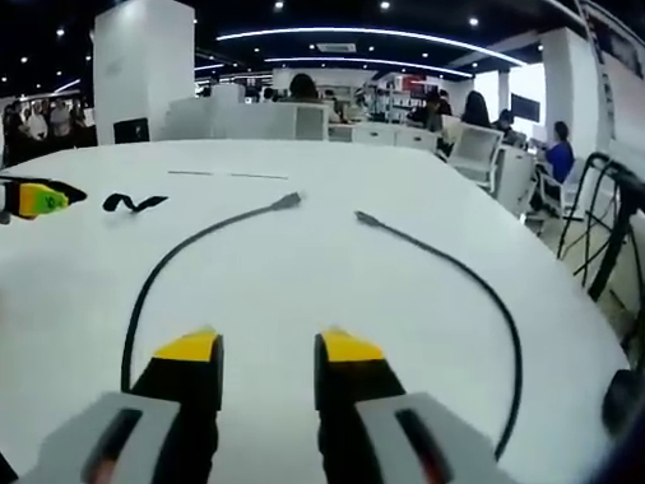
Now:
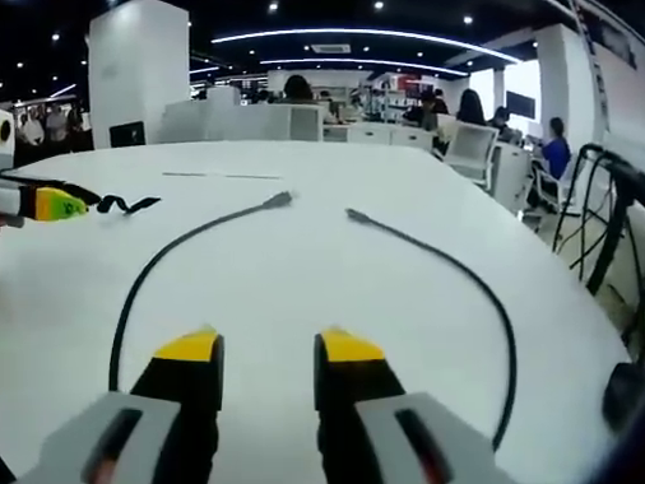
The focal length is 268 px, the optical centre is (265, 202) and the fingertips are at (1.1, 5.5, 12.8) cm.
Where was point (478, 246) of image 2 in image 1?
[482, 249]
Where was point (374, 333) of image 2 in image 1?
[374, 333]
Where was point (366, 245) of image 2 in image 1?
[373, 247]
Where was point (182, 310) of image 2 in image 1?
[194, 311]
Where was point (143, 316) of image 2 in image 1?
[153, 316]
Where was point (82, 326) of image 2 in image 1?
[90, 326]
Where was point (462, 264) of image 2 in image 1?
[468, 268]
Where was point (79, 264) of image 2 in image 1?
[83, 262]
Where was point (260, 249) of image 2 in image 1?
[270, 250]
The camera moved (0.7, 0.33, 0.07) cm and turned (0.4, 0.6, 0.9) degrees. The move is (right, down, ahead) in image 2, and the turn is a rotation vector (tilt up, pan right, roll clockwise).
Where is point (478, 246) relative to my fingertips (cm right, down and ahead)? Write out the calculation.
Match in image 1: (482, 249)
Lens distortion: too large to triangulate
Estimated depth ≈ 24.1 cm
Right of the camera ≈ 25.3 cm
Down from the camera ≈ 5.3 cm
Offset = (right, down, depth) − fingertips = (25.3, 5.3, 24.1) − (1.1, 5.5, 12.8) = (24.2, -0.2, 11.3) cm
If I closed now, would that point be between the fingertips? no
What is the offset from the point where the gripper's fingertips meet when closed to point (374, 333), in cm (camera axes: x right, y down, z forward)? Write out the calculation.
Match in image 1: (374, 333)
Lens distortion: too large to triangulate
Estimated depth ≈ 15.6 cm
Right of the camera ≈ 7.4 cm
Down from the camera ≈ 8.9 cm
Offset = (right, down, depth) − fingertips = (7.4, 8.9, 15.6) − (1.1, 5.5, 12.8) = (6.3, 3.4, 2.8) cm
If I closed now, would that point be between the fingertips? no
